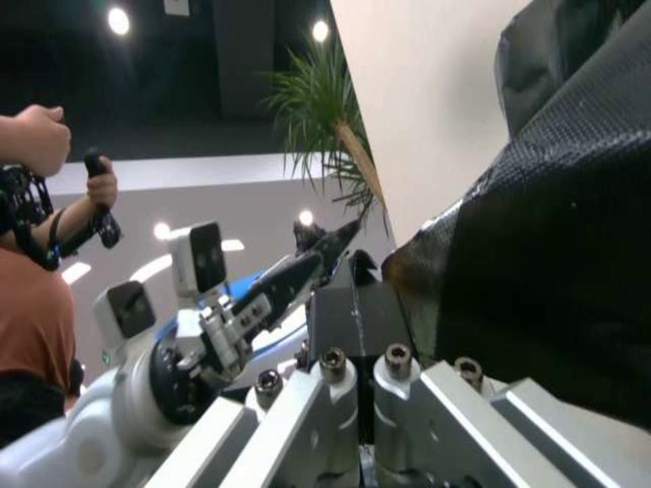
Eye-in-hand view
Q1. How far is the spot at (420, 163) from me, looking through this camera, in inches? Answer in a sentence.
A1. Looking through the camera, the spot at (420, 163) is about 24.4 in away.

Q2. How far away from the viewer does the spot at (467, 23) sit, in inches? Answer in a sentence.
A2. The spot at (467, 23) sits 18.3 in from the camera.

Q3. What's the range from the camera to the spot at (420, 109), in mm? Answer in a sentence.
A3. Measured from the camera, the spot at (420, 109) is 603 mm away.

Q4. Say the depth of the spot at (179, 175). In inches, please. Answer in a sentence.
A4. Relative to the camera, the spot at (179, 175) sits at a depth of 145.3 in.

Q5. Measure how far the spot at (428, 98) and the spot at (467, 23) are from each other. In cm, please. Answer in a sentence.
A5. Measured in 3D, the distance from the spot at (428, 98) to the spot at (467, 23) is 12.1 cm.

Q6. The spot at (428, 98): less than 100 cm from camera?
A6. yep

